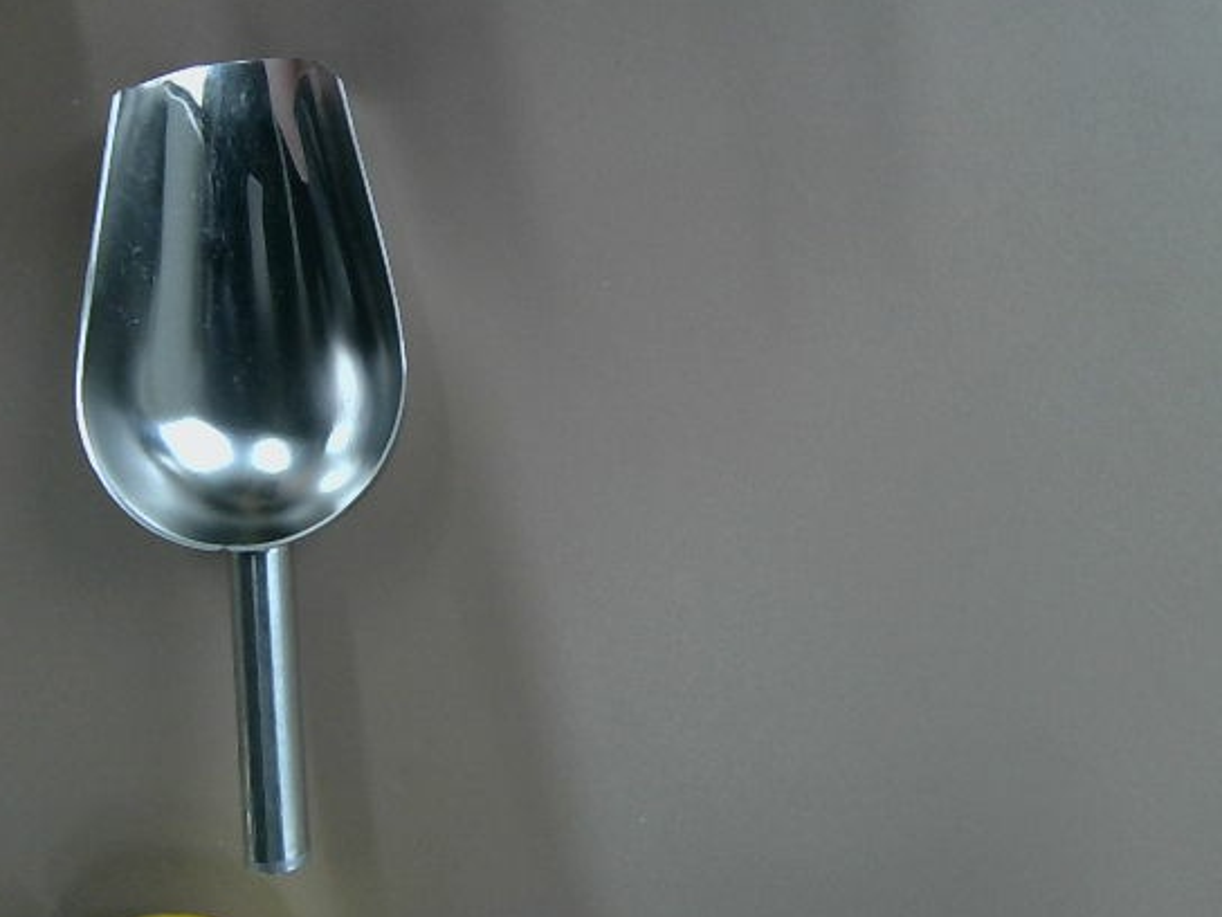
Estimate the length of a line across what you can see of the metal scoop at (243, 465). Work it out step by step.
Real size ≈ 8.3 cm
Edge pixels: (93, 465), (380, 465)
Apparent size = 380 − 93 = 287 px
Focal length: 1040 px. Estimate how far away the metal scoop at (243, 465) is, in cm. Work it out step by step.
Depth = focal length × real size ÷ apparent size = 1040 × 8.3 ÷ 287 = 30.1 cm
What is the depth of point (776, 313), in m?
0.322
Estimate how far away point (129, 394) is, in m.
0.304
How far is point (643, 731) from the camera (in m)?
0.346
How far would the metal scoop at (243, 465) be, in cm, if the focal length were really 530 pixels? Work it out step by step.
Depth = focal length × real size ÷ apparent size = 530 × 8.3 ÷ 287 = 15.3 cm
